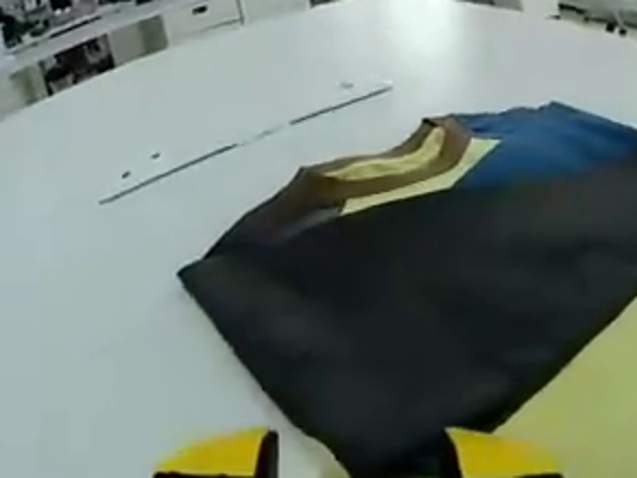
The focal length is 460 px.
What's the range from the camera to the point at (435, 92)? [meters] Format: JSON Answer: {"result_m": 0.418}
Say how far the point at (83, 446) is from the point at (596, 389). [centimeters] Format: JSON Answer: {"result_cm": 21.3}
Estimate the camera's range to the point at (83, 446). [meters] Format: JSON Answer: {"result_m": 0.169}
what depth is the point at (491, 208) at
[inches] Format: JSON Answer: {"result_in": 9.6}
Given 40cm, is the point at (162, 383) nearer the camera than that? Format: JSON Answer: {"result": true}
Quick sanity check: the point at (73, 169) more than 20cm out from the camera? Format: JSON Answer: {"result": true}
